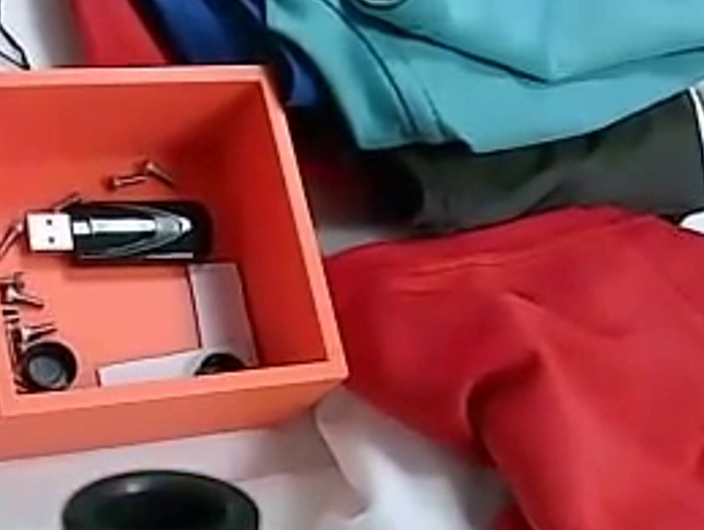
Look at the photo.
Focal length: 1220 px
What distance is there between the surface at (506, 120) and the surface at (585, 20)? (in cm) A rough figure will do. Approximately 5 cm
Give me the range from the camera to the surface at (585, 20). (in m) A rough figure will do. Approximately 0.43 m
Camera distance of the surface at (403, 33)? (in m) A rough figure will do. Approximately 0.39 m
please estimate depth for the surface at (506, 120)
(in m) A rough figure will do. Approximately 0.40 m
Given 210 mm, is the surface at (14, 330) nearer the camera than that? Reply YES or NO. NO
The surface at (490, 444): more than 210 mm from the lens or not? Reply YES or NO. YES
